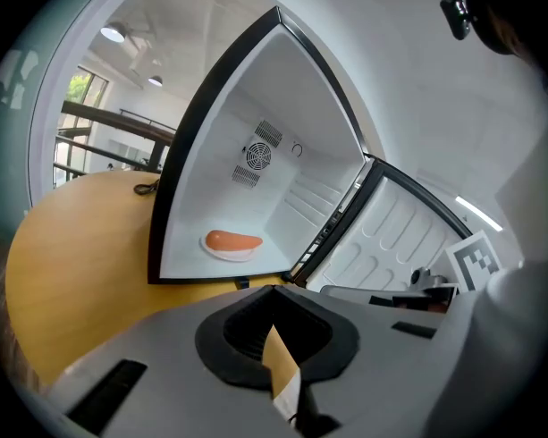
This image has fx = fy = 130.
Which one is deeper in the image, the surface at (231, 248) or the surface at (257, 160)?

the surface at (257, 160)

what depth is the surface at (248, 231) at
Roughly is fine. Spell it out.

forty-eight centimetres

what depth is the surface at (333, 245) at
Roughly is fine. Spell it out.

thirty-five centimetres

